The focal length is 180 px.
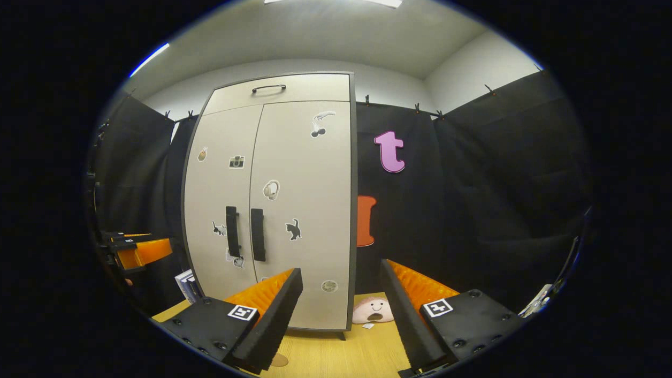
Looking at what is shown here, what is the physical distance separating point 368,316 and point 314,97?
3.377 ft

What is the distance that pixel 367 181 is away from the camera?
0.91 metres

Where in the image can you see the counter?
(336, 355)

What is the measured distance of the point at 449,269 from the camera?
2.661ft

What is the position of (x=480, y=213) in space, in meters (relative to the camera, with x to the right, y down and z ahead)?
(0.812, 0.148, 0.690)

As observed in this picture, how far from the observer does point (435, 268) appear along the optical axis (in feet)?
2.88

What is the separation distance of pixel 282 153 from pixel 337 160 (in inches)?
6.29

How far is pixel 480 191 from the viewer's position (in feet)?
2.32

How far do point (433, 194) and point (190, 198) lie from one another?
3.930ft

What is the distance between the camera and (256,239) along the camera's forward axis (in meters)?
0.42

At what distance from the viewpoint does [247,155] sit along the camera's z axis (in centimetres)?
46.1

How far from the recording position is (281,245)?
17.01 inches

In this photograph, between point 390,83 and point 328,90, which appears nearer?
point 328,90

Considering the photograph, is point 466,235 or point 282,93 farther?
point 466,235

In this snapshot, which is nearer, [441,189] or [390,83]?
[441,189]

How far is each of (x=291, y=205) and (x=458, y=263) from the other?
104.5 cm

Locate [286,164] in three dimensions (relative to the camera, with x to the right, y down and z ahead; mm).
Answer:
(-139, -78, 463)

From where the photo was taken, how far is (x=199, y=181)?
0.42 meters
